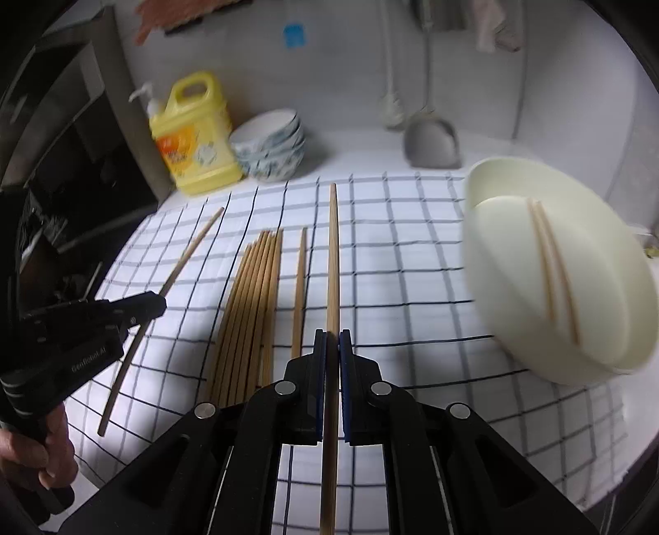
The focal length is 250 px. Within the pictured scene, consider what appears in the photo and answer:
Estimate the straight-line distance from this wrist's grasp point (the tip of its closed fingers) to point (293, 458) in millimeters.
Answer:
105

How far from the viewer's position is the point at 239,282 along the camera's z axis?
10.44 inches

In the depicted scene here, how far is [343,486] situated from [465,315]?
7.05 inches

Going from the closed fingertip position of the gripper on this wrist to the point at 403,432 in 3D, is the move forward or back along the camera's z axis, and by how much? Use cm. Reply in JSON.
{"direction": "back", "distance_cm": 7.0}

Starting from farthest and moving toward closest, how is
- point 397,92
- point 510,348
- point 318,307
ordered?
point 397,92 → point 318,307 → point 510,348

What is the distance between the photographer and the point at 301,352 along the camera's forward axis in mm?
212

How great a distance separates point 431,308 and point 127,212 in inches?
24.68

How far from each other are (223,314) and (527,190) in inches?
16.38

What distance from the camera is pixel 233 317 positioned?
236mm

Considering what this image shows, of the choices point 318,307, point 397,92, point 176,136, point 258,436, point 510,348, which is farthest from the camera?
point 397,92

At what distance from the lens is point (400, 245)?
271 millimetres

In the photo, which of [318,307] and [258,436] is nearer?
[258,436]

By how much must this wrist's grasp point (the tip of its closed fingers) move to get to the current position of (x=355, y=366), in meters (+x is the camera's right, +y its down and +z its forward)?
(0.008, -0.003, -0.036)

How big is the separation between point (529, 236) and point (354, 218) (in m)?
0.218

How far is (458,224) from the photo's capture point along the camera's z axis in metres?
0.281

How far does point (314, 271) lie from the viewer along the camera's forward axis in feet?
0.863

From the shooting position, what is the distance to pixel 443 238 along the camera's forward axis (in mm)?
269

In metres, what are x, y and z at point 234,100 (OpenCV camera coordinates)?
(-0.173, -0.323, 0.345)

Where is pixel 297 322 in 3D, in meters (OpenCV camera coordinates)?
(-0.031, 0.038, 0.227)

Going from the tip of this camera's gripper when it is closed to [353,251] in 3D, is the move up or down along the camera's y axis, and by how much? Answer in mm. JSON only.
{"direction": "up", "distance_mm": 68}

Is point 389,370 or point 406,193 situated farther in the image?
point 406,193

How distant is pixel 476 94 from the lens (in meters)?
0.315

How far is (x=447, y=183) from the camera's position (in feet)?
1.023

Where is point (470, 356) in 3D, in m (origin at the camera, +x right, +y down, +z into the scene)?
(0.120, 0.065, 0.186)

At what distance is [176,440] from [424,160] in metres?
0.428

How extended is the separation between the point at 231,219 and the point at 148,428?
291 millimetres

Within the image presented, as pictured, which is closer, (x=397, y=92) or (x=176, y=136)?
(x=176, y=136)
